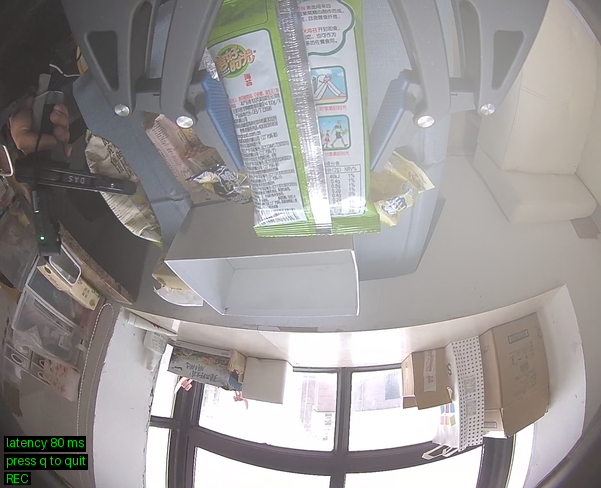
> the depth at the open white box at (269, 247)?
About 28.1cm.
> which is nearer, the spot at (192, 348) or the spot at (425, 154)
The spot at (425, 154).
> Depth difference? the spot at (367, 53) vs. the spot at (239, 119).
About 10.4cm.
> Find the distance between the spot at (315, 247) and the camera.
About 26.5cm.
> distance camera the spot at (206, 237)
About 32.3cm.
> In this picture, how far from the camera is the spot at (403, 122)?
About 7.6cm.
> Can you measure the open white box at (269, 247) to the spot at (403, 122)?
About 23.0cm.
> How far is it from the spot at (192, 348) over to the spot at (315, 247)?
About 83.0cm.
